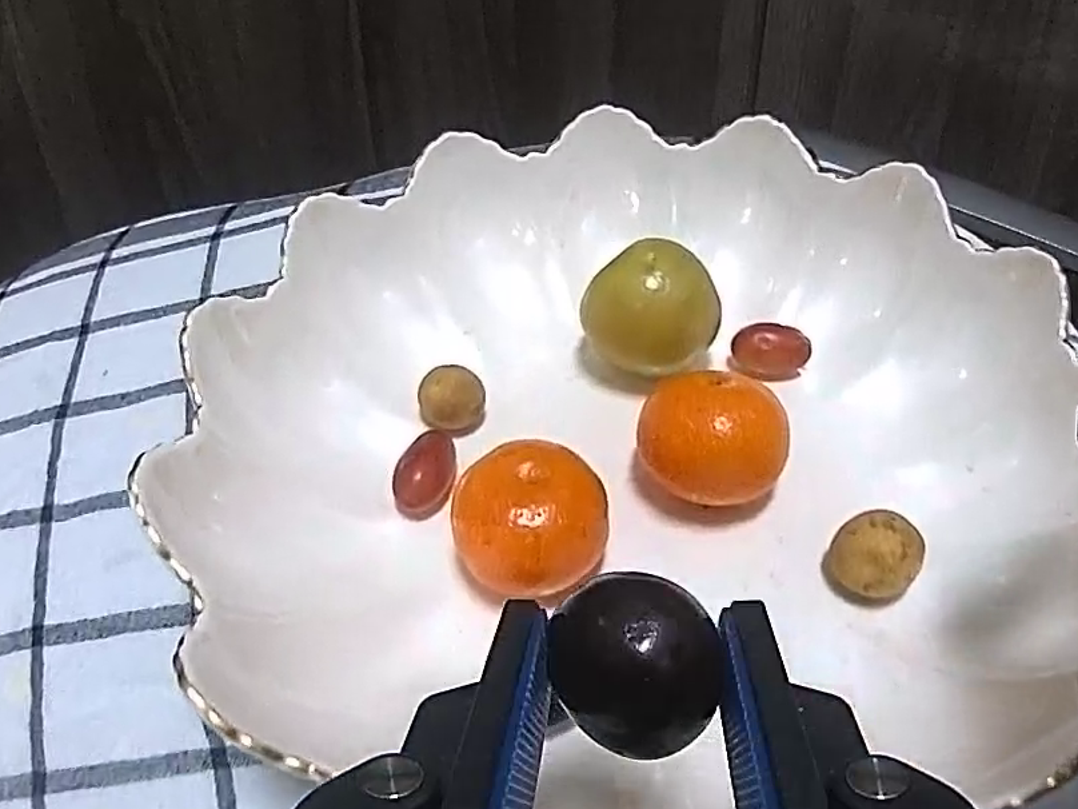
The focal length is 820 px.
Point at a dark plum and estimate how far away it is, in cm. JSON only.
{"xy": [634, 682], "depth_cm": 10.7}
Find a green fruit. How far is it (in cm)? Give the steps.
Location: (649, 307)
Opposite edges: (599, 359), (704, 266)
Span in pixels = √((704 − 599)² + (359 − 266)²) = 140 px
True span ≈ 4.7 cm
Distance = focal length × true span / span in pixels = 820 × 4.7 / 140 = 27.5 cm
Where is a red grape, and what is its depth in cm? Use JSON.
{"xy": [769, 347], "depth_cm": 29.1}
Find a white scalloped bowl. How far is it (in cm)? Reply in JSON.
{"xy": [374, 281], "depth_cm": 27.8}
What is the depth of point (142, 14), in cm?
46.3
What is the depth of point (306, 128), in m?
0.67
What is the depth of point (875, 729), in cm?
19.8
